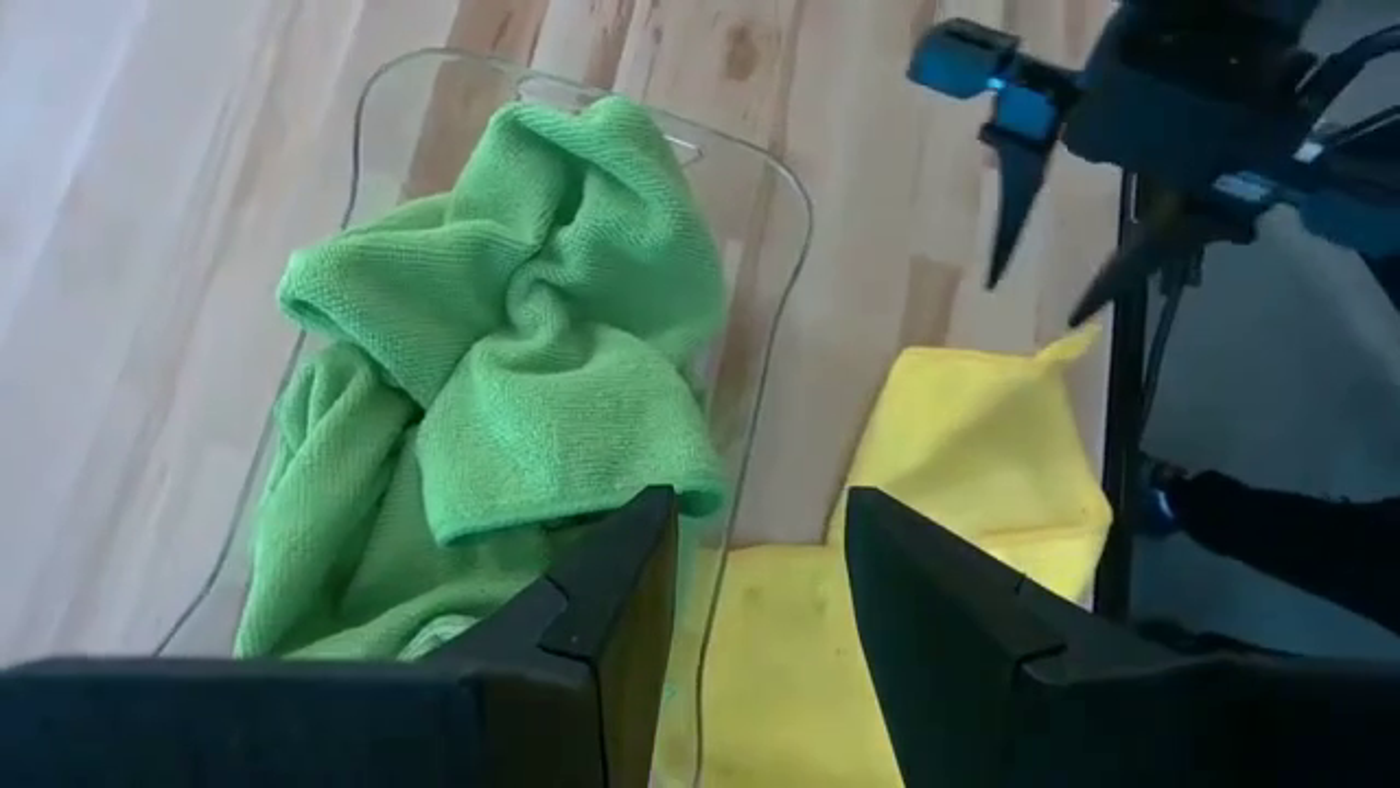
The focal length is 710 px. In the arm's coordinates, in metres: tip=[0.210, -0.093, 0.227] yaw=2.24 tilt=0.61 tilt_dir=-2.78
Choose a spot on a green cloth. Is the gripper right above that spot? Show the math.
Green cloth: pixel (488, 412)
Spot straight below the gripper: (625, 552)
Gap right in the image ≈ -0.056 m
Gap up in the image ≈ 0.043 m
Image right, in the arm's axes = (cos(yaw), sin(yaw)) = (cos(2.24), sin(2.24)) = (-0.620, 0.784)
Image up, in the arm's axes = (-sin(yaw), cos(yaw)) = (-0.784, -0.620)
Move = gap right · image right + gap up · image up = -0.056 · (-0.620, 0.784) + 0.043 · (-0.784, -0.620) = (0.001, -0.071) m
Target = tip + move = (0.210, -0.093) + (0.001, -0.071) = (0.211, -0.164) m
Distance to move = √(0.001² + (-0.071)²) = 0.071 m
Lined up (within 0.02 m)? 0.071 ≥ 0.02, so no
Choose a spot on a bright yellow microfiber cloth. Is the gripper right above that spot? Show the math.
Bright yellow microfiber cloth: pixel (970, 449)
Spot straight below the gripper: (625, 552)
Gap right in the image ≈ 0.169 m
Gap up in the image ≈ 0.049 m
Image right, in the arm's axes = (cos(yaw), sin(yaw)) = (cos(2.24), sin(2.24)) = (-0.620, 0.784)
Image up, in the arm's axes = (-sin(yaw), cos(yaw)) = (-0.784, -0.620)
Move = gap right · image right + gap up · image up = 0.169 · (-0.620, 0.784) + 0.049 · (-0.784, -0.620) = (-0.143, 0.102) m
Target = tip + move = (0.210, -0.093) + (-0.143, 0.102) = (0.067, 0.009) m
Distance to move = √((-0.143)² + 0.102²) = 0.176 m
Lined up (within 0.02 m)? 0.176 ≥ 0.02, so no
